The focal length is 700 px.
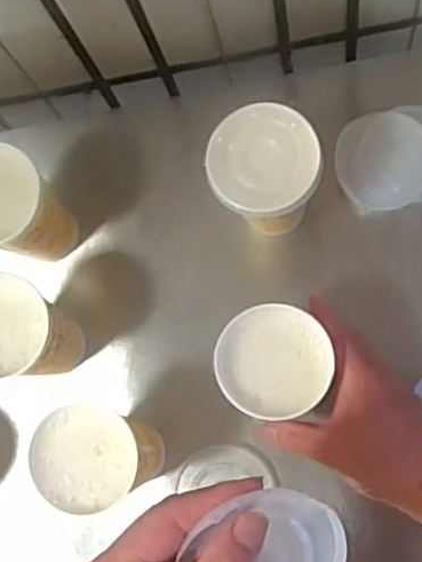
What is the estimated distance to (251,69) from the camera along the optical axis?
0.688 m

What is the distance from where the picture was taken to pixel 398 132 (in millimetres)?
561

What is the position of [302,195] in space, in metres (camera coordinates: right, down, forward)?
(0.063, -0.058, 0.484)

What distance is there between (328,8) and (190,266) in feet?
0.805

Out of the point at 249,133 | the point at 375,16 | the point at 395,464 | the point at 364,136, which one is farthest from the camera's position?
the point at 375,16

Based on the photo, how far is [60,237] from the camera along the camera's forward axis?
587 millimetres

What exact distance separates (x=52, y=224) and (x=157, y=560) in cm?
33.0

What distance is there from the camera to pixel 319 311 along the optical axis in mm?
486

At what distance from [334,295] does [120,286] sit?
0.182m

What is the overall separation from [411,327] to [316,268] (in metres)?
0.092

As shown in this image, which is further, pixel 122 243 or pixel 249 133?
pixel 122 243

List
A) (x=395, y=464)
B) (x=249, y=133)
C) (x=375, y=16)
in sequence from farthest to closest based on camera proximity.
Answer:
(x=375, y=16), (x=249, y=133), (x=395, y=464)

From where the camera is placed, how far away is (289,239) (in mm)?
589

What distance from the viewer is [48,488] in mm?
467

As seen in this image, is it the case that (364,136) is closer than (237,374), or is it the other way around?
(237,374)

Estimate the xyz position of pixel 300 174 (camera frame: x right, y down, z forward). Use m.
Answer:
(0.061, -0.072, 0.483)

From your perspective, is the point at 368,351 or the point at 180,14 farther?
the point at 180,14

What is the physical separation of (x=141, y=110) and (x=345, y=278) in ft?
0.903

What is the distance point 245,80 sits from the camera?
69.4 cm

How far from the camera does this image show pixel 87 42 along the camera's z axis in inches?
24.73

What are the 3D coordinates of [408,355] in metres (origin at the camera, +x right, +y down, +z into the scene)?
(0.156, 0.058, 0.538)

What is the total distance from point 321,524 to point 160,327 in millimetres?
305

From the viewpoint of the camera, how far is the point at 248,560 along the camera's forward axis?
0.290m
